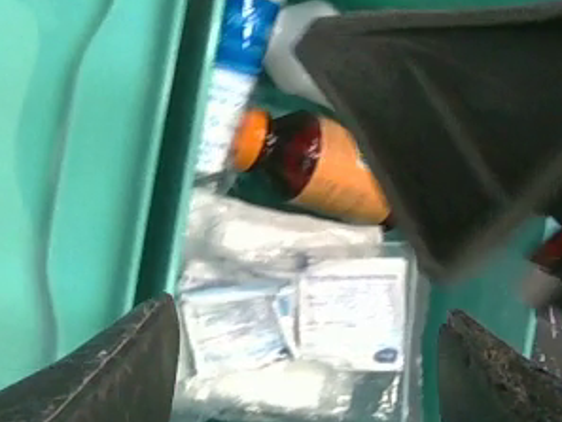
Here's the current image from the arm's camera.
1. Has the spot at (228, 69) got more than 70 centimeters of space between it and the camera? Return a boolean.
false
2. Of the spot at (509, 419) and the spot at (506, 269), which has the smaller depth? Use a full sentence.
Out of the spot at (509, 419) and the spot at (506, 269), closest to the camera is the spot at (509, 419).
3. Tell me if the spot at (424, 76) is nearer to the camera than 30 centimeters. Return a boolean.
true
